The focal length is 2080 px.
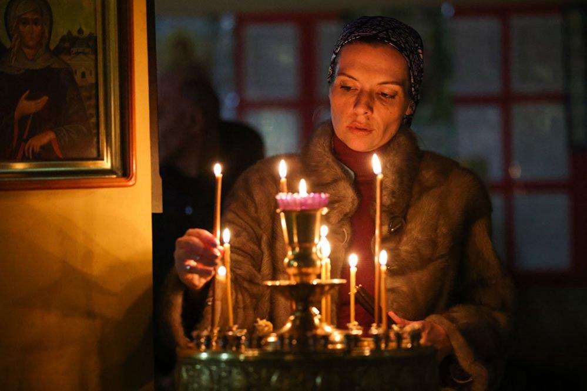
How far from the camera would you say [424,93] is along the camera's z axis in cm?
1662

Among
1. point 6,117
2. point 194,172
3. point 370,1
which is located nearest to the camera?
point 6,117

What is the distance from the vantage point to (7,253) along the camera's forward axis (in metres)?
6.62

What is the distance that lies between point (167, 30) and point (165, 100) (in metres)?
5.79

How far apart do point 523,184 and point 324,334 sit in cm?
1217

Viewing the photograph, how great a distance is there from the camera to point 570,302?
55.0 feet

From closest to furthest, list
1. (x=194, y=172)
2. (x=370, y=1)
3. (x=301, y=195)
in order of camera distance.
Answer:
(x=301, y=195), (x=194, y=172), (x=370, y=1)

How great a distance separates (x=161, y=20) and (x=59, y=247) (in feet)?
31.2

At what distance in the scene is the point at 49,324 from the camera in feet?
22.0

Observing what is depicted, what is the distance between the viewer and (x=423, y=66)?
23.6 ft

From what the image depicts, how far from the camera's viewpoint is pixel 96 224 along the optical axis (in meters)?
6.81

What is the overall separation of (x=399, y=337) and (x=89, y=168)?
195 cm

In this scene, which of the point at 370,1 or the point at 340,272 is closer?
the point at 340,272

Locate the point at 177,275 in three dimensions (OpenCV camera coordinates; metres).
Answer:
(-0.33, 0.23, 5.99)

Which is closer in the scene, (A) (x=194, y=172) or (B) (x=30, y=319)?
(B) (x=30, y=319)

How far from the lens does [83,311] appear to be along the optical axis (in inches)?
268

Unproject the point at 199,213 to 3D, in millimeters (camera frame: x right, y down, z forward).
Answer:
(-407, 80, 9000)

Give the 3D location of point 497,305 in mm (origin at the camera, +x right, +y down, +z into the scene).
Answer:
(650, 350, 6617)

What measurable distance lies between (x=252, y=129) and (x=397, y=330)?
5.60 m

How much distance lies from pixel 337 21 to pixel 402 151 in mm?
9900

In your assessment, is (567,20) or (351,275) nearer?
(351,275)

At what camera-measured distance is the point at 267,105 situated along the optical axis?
54.6ft

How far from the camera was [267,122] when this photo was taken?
16.6 metres
